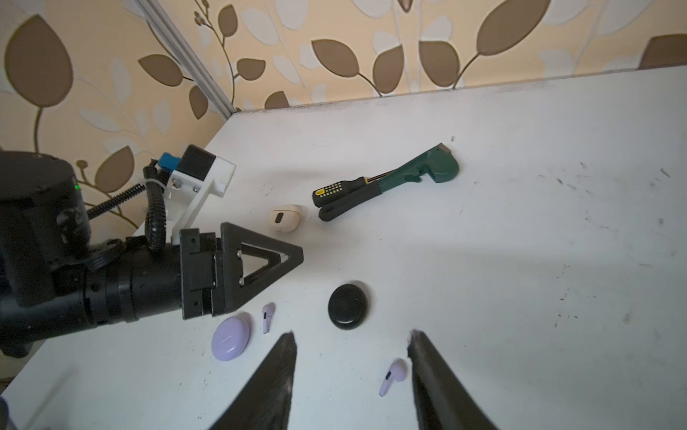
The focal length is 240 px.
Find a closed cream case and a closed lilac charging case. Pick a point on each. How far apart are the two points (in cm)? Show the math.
Closed cream case: pixel (286, 219), depth ≈ 39.0 cm
Closed lilac charging case: pixel (230, 342), depth ≈ 30.4 cm
Difference across the image ≈ 15.0 cm
Depth difference = 39.0 − 30.4 = 8.6 cm
Distance = √(difference across the image² + depth difference²) = √(15.0² + 8.6²) = 17.3 cm
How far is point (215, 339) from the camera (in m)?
0.311
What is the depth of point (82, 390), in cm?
35.7
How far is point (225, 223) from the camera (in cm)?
19.6
